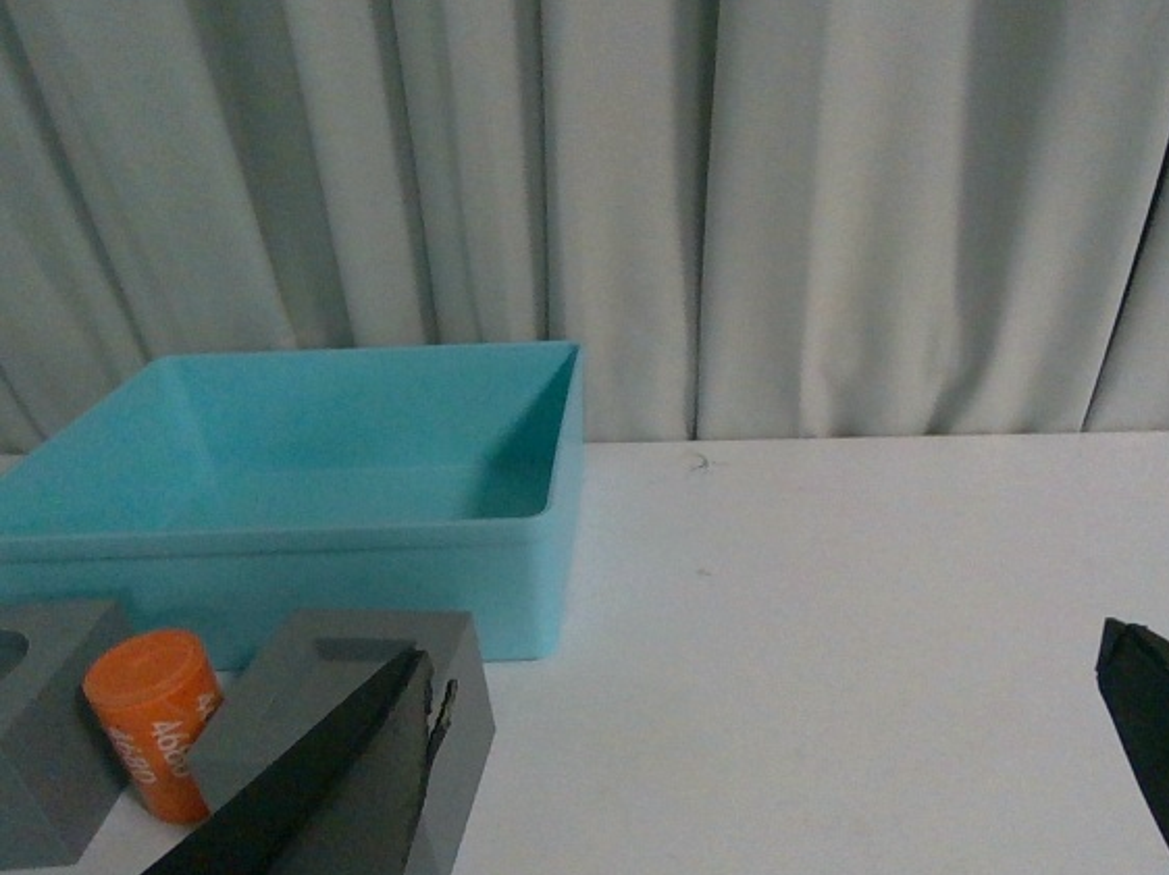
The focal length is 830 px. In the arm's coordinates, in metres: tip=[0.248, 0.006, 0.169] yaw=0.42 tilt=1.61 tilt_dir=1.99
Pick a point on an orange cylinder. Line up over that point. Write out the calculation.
Orange cylinder: pixel (150, 688)
Spot straight below the gripper: below the image
Offset right in the image: about -0.235 m
Offset up in the image: about 0.189 m
Image right, in the arm's axes = (cos(yaw), sin(yaw)) = (cos(0.42), sin(0.42)) = (0.913, 0.408)
Image up, in the arm's axes = (-sin(yaw), cos(yaw)) = (-0.408, 0.913)
Move = offset right * image right + offset up * image up = -0.235 * (0.913, 0.408) + 0.189 * (-0.408, 0.913) = (-0.292, 0.077) m
New position = tip + move = (0.248, 0.006) + (-0.292, 0.077) = (-0.044, 0.083) m
Length of the move = sqrt((-0.292)^2 + 0.077^2) = 0.302 m
Already lined up (within 0.02 m)? 0.302 >= 0.02, so no
